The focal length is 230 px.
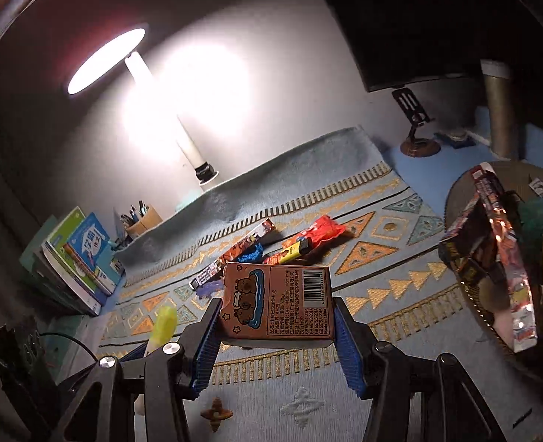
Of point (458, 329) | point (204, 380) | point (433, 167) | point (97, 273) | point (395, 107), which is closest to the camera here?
point (204, 380)

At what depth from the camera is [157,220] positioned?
507 mm

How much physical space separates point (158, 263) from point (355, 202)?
45.3 centimetres

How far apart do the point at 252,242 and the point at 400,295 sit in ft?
0.753

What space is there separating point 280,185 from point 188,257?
24.2cm

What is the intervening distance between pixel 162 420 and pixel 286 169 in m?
0.425

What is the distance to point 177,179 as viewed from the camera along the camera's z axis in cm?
49.6

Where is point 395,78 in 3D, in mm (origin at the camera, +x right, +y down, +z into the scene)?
(205, -247, 290)

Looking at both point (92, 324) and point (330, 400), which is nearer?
point (330, 400)

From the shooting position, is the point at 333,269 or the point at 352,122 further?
the point at 352,122

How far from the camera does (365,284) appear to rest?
0.239 metres

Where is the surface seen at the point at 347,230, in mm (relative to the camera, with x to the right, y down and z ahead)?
(111, 13, 322)

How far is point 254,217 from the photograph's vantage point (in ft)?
1.431

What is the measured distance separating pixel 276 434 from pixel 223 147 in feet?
1.587

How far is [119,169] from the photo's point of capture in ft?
1.565

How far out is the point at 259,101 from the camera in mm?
411

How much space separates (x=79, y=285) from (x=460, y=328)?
2.488 ft

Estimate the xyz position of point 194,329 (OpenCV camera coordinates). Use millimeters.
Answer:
(-33, 45, 85)

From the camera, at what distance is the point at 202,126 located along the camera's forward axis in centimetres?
43.5

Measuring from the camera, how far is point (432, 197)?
0.291 m

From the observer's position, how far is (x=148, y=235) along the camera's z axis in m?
0.467

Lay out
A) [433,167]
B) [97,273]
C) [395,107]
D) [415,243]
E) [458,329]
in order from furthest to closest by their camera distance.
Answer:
1. [97,273]
2. [395,107]
3. [433,167]
4. [415,243]
5. [458,329]

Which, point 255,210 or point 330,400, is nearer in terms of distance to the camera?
point 330,400
